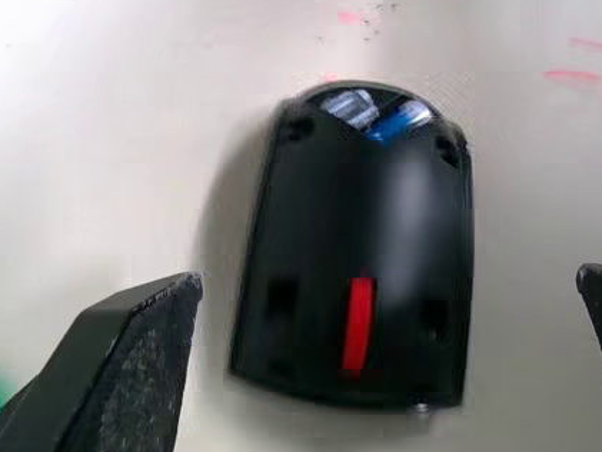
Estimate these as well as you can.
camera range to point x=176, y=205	16.3cm
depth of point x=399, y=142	15.2cm
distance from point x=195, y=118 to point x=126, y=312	11.4cm
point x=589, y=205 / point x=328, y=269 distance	9.7cm
